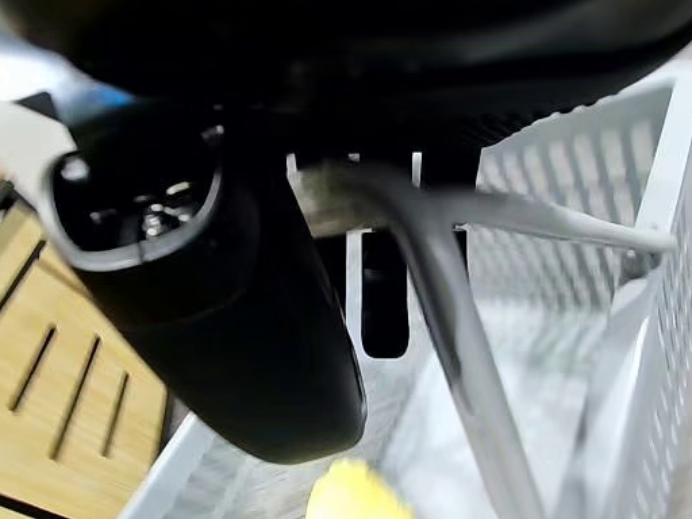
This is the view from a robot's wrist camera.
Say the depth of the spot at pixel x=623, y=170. 25.7 cm.
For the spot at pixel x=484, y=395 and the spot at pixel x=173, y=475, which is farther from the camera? The spot at pixel x=173, y=475.
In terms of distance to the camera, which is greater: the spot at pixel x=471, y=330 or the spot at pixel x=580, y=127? The spot at pixel x=580, y=127.
